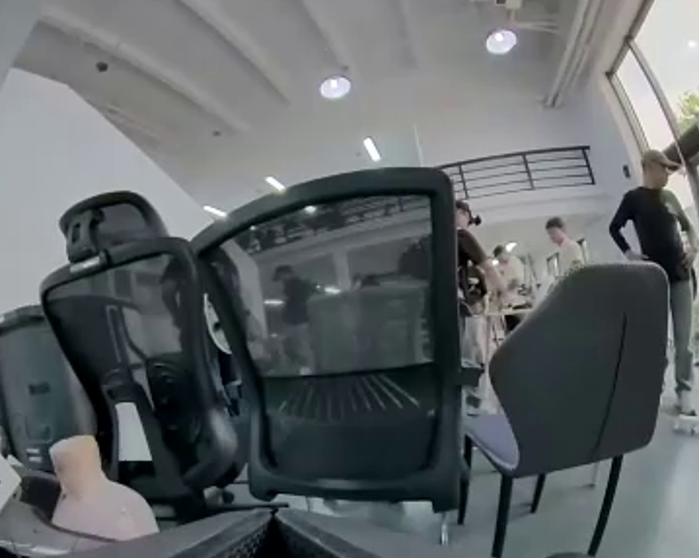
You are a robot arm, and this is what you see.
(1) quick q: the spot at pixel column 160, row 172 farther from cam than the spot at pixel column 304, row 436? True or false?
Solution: true
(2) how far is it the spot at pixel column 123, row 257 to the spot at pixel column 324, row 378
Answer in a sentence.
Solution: My estimate is 51.0 cm.
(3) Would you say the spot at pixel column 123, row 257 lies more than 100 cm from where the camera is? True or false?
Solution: false
